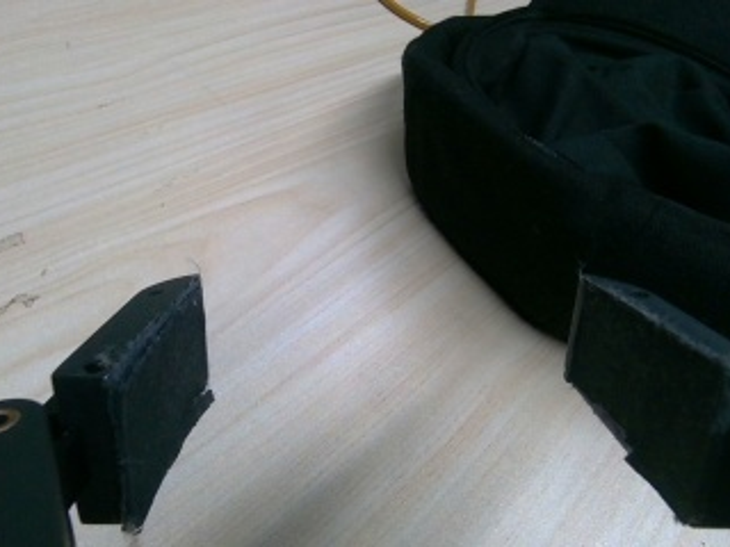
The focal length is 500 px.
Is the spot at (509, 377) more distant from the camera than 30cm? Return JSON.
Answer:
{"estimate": false}
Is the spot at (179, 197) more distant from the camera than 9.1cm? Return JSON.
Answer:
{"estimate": true}
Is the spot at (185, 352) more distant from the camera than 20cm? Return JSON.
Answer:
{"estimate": false}
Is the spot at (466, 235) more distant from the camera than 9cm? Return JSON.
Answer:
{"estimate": true}
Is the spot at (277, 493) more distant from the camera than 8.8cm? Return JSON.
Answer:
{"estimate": true}
